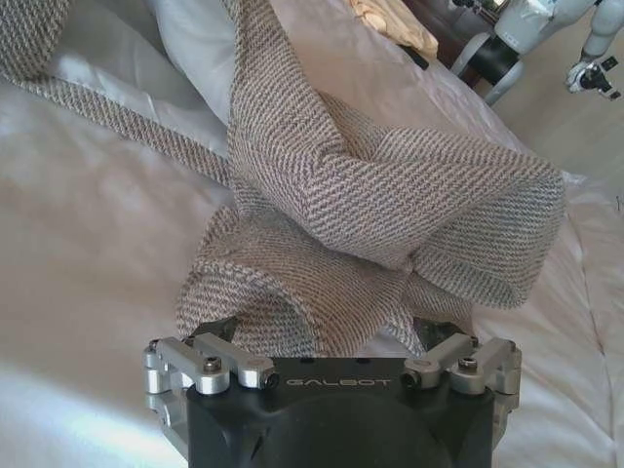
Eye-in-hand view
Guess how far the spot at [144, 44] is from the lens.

Looks like 33.1 centimetres.

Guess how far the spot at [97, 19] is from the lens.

Looks like 30.9 centimetres.

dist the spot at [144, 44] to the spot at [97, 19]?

It's about 3.8 centimetres.

